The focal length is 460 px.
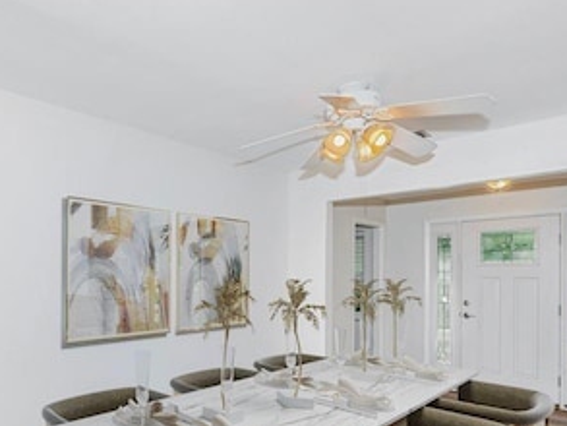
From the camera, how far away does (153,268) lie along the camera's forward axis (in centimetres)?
322

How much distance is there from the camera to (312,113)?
3.14 m

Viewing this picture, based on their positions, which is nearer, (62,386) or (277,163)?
(62,386)

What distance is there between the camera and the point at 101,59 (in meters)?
2.23

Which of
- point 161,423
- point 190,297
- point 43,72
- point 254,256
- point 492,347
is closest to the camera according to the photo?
point 161,423

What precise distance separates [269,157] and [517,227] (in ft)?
9.54

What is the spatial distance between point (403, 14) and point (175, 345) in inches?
100

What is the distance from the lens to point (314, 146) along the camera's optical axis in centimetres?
387

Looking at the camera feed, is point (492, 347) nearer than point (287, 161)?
No

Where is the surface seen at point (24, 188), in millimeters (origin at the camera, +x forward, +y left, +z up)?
(2546, 1540, 142)

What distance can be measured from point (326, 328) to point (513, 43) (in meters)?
2.81

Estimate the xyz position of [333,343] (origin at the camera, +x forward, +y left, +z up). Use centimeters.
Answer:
(411, -41, -118)

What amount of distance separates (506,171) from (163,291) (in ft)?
8.36

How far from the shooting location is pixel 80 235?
2752 mm

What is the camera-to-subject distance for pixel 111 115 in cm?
299

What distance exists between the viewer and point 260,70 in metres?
2.48

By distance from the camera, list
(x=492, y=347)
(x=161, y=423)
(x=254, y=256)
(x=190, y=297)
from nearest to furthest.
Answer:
(x=161, y=423) < (x=190, y=297) < (x=254, y=256) < (x=492, y=347)

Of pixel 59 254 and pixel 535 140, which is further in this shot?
pixel 535 140

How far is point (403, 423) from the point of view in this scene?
255cm

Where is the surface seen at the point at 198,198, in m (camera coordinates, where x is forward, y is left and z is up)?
(3.74, 0.72, 0.10)

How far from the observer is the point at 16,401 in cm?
234

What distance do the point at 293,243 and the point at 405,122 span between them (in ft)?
6.25

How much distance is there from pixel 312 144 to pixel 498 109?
1235mm
